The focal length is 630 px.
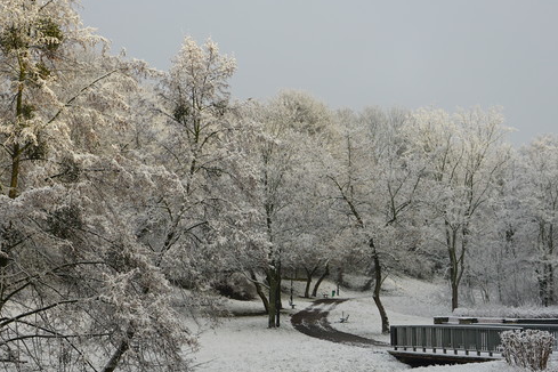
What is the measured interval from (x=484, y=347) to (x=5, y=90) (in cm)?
1729

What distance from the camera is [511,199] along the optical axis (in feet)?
137

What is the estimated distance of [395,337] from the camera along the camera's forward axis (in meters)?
25.3

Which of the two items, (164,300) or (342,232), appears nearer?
(164,300)

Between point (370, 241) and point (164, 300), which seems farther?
point (370, 241)

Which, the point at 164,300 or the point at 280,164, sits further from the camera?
the point at 280,164

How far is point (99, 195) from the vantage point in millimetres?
12829

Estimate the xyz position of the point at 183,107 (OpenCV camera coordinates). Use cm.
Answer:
(-283, -233, 1903)

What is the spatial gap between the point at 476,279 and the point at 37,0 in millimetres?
39368

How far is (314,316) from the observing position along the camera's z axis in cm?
3831

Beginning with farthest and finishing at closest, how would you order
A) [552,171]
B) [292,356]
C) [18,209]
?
[552,171] → [292,356] → [18,209]

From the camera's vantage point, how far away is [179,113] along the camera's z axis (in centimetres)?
1907

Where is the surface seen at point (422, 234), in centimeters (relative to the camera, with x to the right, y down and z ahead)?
(849, 286, 3658)

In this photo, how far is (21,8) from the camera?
12015 mm

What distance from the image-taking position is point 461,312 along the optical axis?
113 ft

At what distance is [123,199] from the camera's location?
13542 mm

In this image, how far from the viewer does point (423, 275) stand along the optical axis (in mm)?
61428

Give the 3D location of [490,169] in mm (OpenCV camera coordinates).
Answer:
(13959, -1097, 40660)

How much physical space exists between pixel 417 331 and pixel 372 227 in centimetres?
908

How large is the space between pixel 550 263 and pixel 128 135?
101 ft

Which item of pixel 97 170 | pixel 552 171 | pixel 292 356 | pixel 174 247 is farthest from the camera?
pixel 552 171

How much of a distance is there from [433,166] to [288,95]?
83.8 ft

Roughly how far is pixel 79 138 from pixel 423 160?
2793 centimetres
